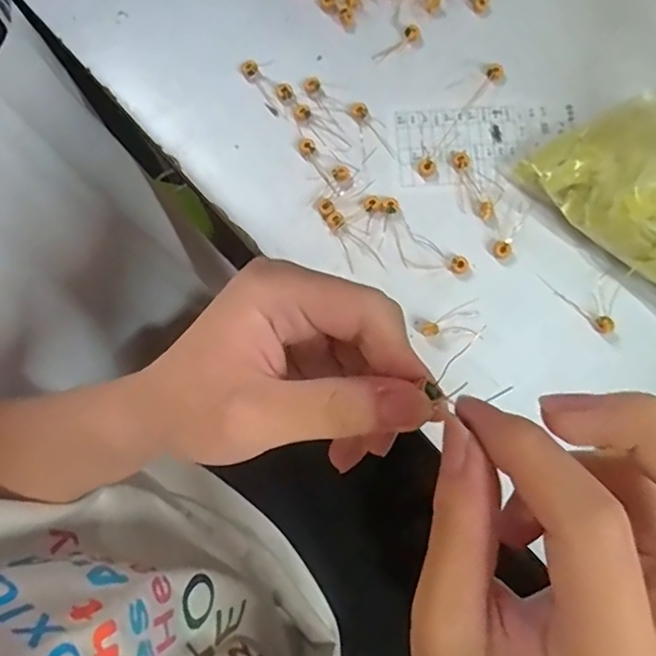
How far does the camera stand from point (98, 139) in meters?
0.425

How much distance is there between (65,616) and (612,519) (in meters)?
0.218

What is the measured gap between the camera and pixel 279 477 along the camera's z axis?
435 millimetres

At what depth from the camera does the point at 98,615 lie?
0.812 ft

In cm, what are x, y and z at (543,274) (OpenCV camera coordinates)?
(14.3, -3.5, 37.4)

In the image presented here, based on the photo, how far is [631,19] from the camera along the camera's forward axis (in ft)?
1.375

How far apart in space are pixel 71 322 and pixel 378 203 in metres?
0.249

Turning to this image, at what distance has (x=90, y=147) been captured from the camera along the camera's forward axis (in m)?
0.413

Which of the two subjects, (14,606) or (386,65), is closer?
(14,606)

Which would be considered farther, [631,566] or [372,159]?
[372,159]

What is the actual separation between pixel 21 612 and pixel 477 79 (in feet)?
1.364

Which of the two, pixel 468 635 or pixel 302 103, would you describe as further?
pixel 302 103

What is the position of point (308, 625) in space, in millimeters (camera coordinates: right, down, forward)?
(-15, 234, 443)

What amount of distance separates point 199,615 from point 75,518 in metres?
0.091

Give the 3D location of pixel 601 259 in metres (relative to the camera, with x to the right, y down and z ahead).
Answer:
(0.181, -0.046, 0.373)

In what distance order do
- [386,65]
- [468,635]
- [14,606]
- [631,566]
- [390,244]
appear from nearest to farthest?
[631,566]
[468,635]
[14,606]
[390,244]
[386,65]

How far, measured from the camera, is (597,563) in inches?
5.15

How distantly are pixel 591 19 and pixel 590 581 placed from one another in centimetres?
42.9

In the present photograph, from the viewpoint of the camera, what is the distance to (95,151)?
0.417 metres

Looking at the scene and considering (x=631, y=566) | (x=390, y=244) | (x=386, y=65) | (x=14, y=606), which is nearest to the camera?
(x=631, y=566)

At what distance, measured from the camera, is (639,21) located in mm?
418

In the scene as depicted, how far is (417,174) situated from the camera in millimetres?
390

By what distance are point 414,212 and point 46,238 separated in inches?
10.01
